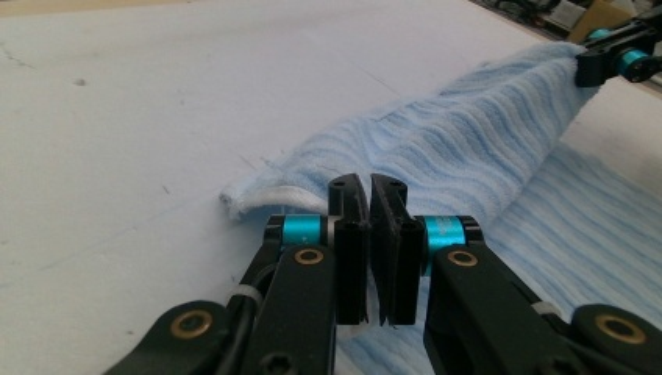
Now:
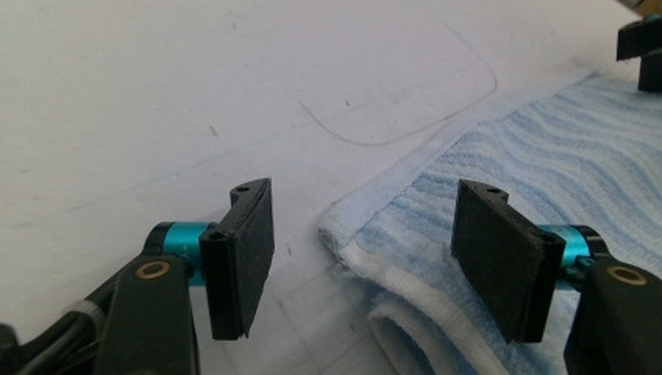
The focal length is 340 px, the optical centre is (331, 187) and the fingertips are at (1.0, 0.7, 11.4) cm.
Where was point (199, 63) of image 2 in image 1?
[152, 136]
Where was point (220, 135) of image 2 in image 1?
[172, 192]
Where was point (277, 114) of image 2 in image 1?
[221, 169]
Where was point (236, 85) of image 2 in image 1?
[185, 150]
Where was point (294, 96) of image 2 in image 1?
[235, 151]
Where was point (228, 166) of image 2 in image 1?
[179, 216]
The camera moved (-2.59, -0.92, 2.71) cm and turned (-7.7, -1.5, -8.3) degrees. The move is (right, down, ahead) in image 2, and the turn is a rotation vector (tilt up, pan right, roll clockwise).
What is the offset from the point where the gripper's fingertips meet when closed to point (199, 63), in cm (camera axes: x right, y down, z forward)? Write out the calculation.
Match in image 1: (152, 136)
Lens distortion: small
Without the rotation = (152, 136) rotated by (7.7, 1.5, 8.3) degrees = (170, 64)
Parallax in x = 170 − 199 = -29 px
Pixels from centre = 170 − 331 = -161 px
Depth = (focal length × move right − pixels from centre × move ahead) / parallax = (340 × (-2.59) − (-161) × 2.71) / (-29) = (-880.6 − (-436.31)) / (-29) = -444.29 / (-29) = 15.3 cm
Right of the camera = (x − centre x) × depth / focal length = (199 − 331) × 15.3 / 340 = -5.9 cm
Down from the camera = (y − centre y) × depth / focal length = (63 − 187) × 15.3 / 340 = -5.6 cm
Offset = (right, down, depth) − fingertips = (-5.9, -5.6, 15.3) − (1.0, 0.7, 11.4) = (-6.9, -6.3, 3.9) cm
Is that point where the fingertips would close? no
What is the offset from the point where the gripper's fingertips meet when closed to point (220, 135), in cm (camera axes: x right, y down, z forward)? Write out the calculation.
Match in image 1: (172, 192)
Lens distortion: small
Without the rotation = (172, 192) rotated by (7.7, 1.5, 8.3) degrees = (185, 124)
Parallax in x = 185 − 220 = -35 px
Pixels from centre = 185 − 331 = -146 px
Depth = (focal length × move right − pixels from centre × move ahead) / parallax = (340 × (-2.59) − (-146) × 2.71) / (-35) = (-880.6 − (-395.66)) / (-35) = -484.94 / (-35) = 13.9 cm
Right of the camera = (x − centre x) × depth / focal length = (220 − 331) × 13.9 / 340 = -4.5 cm
Down from the camera = (y − centre y) × depth / focal length = (135 − 187) × 13.9 / 340 = -2.1 cm
Offset = (right, down, depth) − fingertips = (-4.5, -2.1, 13.9) − (1.0, 0.7, 11.4) = (-5.5, -2.8, 2.5) cm
Is that point where the fingertips would close? no
